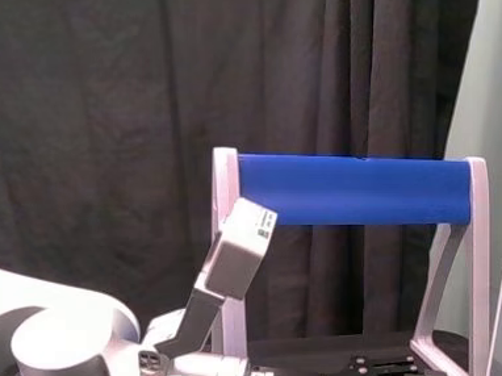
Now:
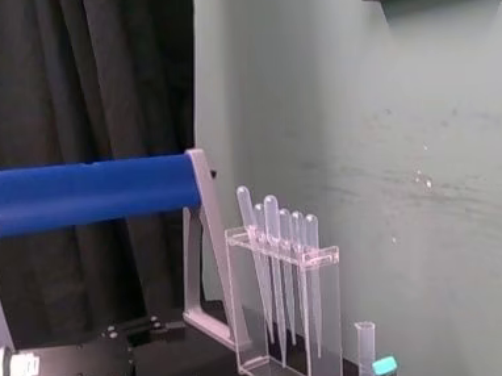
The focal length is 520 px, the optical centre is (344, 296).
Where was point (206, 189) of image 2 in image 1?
[480, 206]
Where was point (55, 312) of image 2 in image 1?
[275, 304]
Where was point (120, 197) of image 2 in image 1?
[385, 202]
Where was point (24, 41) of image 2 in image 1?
[306, 36]
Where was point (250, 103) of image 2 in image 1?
out of view
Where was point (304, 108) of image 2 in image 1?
out of view
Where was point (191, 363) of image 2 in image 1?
out of view
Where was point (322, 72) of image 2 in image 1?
out of view
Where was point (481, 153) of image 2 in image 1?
out of view
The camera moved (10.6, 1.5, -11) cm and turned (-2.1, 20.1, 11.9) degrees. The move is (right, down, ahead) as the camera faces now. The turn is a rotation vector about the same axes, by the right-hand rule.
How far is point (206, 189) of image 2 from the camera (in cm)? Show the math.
In image 1: (480, 206)
Lens distortion: small
Corrected for the turn = (480, 206) rotated by (2.1, -20.1, -11.9) degrees = (273, 181)
Parallax in x = 273 - 206 = 67 px
Pixels from centre = 273 - 344 = -71 px
Depth = (focal length * move right - pixels from centre * move ahead) / parallax = (520 * 10.6 - (-71) * (-11)) / 67 = (5512 - 781) / 67 = 4731 / 67 = 70.6 cm
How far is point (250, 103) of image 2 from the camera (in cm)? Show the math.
In image 1: out of view, so can't triangulate
Estimated depth: about 122.5 cm
